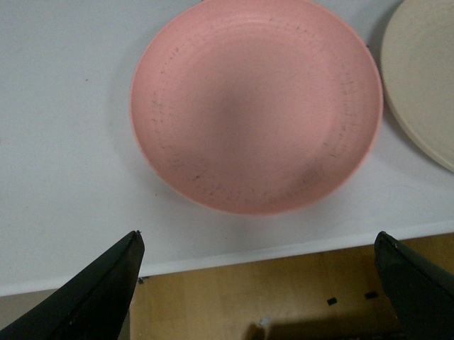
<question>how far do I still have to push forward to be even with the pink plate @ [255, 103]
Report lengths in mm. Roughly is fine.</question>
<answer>196 millimeters.</answer>
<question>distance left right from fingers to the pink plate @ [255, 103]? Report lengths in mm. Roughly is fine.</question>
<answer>20 millimeters right.</answer>
